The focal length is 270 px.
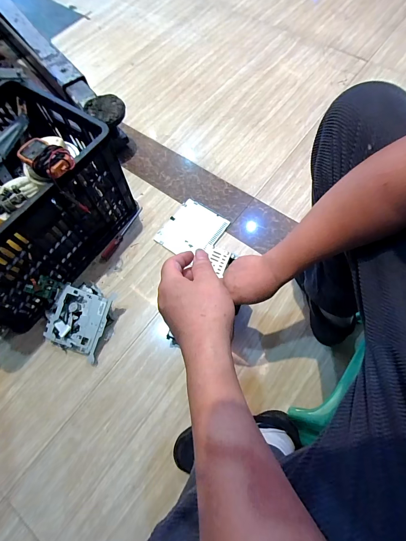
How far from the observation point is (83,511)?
59.0cm

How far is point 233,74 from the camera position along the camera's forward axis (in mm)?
1089

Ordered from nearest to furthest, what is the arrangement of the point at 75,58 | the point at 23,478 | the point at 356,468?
the point at 356,468 → the point at 23,478 → the point at 75,58

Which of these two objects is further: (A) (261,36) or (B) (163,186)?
(A) (261,36)

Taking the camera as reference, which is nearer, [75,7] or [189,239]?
[189,239]

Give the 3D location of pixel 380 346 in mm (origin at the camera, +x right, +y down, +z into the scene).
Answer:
(219, 94, 336)

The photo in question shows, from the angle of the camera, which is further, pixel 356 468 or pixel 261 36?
pixel 261 36

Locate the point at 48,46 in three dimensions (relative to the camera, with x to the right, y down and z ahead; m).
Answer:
(-0.565, -0.824, 1.000)

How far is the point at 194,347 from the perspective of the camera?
9.07 inches

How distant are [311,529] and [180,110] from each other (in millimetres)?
1150

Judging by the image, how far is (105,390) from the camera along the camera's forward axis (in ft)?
2.180

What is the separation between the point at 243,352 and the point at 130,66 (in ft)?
3.996

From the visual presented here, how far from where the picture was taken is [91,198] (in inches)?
26.56

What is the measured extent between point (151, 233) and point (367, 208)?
603 mm

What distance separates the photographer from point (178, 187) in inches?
34.75

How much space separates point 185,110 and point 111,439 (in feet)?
3.504

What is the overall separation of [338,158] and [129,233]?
0.597 metres

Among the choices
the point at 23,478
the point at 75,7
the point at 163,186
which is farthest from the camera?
the point at 75,7

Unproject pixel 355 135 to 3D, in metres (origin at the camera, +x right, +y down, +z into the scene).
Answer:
(0.216, -0.191, 0.386)

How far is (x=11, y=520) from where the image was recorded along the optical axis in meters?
0.588

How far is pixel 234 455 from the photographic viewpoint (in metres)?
0.187

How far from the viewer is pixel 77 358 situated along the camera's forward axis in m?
0.694

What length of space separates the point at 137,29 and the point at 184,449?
1.631 metres
